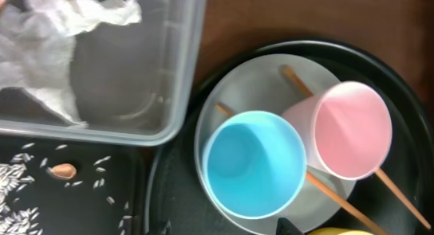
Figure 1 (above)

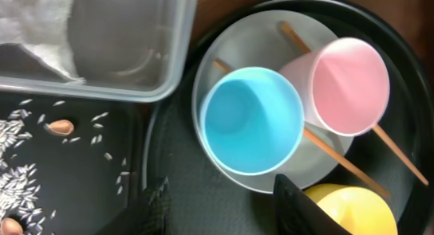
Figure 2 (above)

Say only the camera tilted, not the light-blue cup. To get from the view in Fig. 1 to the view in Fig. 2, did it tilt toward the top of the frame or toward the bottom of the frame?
toward the bottom of the frame
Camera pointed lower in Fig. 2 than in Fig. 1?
yes
